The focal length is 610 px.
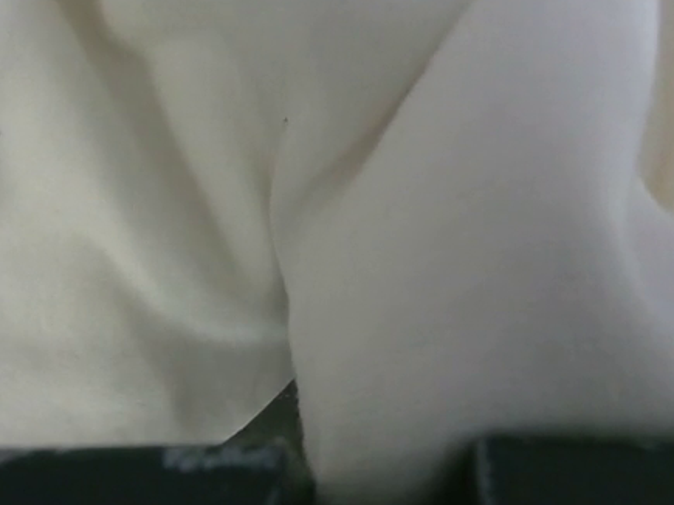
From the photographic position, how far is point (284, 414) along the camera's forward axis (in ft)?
0.289

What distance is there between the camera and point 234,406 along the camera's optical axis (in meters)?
0.195

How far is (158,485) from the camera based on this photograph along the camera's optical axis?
0.033 metres

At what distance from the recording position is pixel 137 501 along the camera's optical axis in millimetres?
33

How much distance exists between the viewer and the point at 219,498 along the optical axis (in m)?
0.038

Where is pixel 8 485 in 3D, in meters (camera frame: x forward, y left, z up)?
(0.034, 0.018, -0.013)

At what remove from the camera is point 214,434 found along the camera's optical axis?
194 millimetres

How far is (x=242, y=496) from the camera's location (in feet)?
0.128

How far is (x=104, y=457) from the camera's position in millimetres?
34

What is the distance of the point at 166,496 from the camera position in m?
0.033
